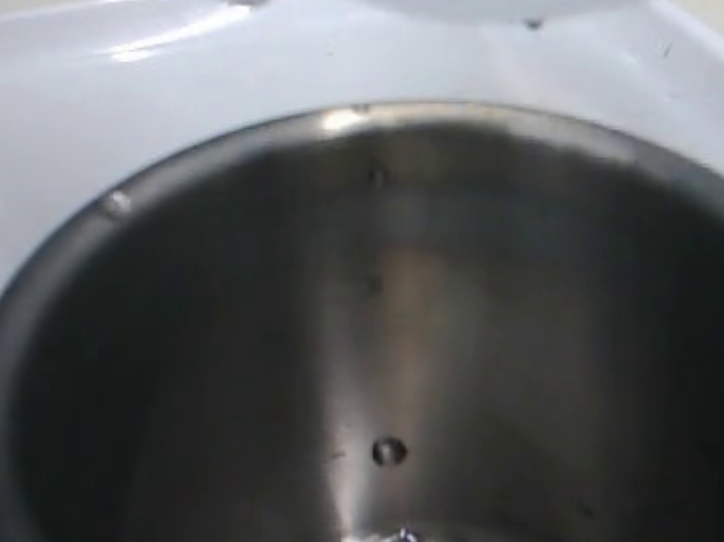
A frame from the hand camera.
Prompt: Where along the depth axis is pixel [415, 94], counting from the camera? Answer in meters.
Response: 0.273 meters

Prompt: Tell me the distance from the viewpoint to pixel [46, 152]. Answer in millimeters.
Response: 257 millimeters

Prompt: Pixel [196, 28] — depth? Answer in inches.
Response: 11.9 inches

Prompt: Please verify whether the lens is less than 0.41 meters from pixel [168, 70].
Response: yep

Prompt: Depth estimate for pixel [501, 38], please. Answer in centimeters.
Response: 29.7 centimeters

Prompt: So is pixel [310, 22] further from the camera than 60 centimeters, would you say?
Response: nope

